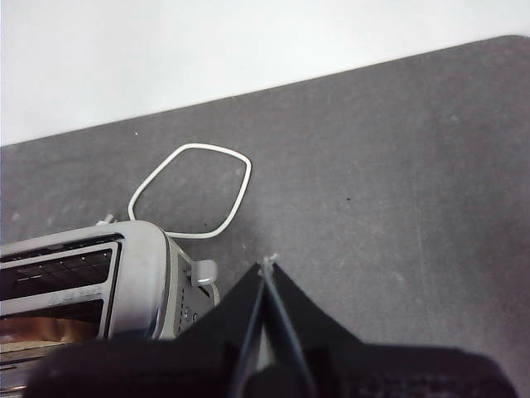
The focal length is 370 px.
For alignment with the toaster, how should the TCP move sideways and vertically in the tool frame, in cm? Round it.

left 18 cm, then down 14 cm

What forward advance puts the fingertips level with the toaster, in cm? Round it.

17 cm

